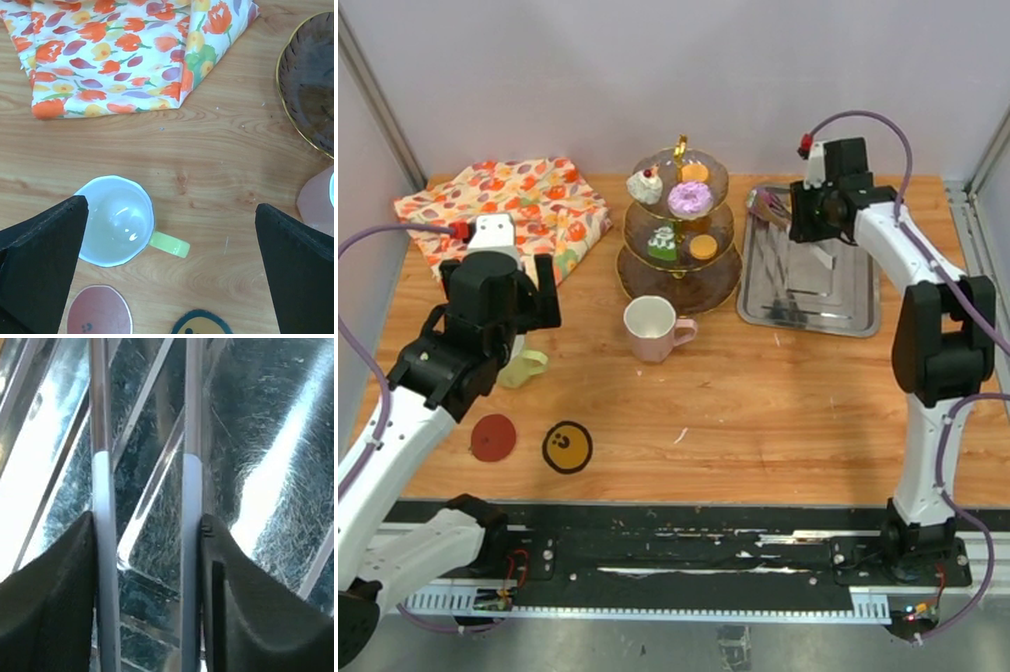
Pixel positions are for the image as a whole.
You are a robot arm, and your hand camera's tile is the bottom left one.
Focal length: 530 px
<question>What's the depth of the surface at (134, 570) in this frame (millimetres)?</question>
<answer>Around 256 millimetres.</answer>
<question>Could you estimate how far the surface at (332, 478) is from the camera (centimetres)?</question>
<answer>Around 23.8 centimetres.</answer>
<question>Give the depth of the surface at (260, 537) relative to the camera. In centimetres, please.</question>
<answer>Around 24.7 centimetres.</answer>
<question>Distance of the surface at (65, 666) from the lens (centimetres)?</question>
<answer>Around 8.5 centimetres.</answer>
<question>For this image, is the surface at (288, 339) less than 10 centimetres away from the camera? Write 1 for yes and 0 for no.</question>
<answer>0</answer>
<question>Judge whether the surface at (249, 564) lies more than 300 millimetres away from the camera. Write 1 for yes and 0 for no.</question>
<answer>0</answer>
